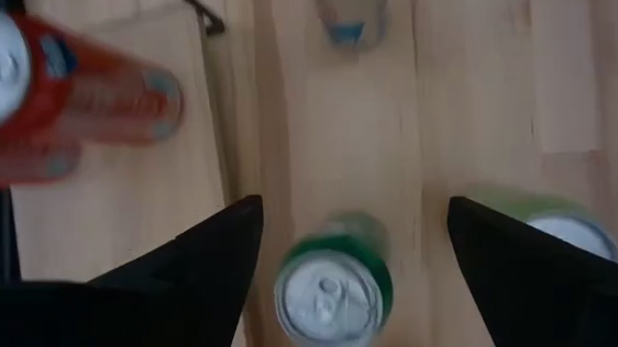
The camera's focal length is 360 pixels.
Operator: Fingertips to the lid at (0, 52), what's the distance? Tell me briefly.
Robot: About 17.4 cm.
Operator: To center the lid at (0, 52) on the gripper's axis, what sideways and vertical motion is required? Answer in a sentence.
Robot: It's 15.5 cm left and 4.4 cm up in the gripper's frame.
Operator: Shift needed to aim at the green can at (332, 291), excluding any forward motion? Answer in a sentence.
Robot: I'd say 0.7 cm left and 6.7 cm down.
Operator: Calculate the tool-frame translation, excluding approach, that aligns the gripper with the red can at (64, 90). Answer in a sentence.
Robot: Shift 13.9 cm left and 2.5 cm up.
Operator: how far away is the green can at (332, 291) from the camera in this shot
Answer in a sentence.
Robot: I'd estimate 17.2 cm.
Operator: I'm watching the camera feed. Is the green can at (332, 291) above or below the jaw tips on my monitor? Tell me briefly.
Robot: The green can at (332, 291) appears below the jaw tips in the frame.
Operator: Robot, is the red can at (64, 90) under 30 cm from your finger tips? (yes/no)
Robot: yes
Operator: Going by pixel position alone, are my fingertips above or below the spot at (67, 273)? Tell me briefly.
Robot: In the image, the fingertips are above the spot at (67, 273).
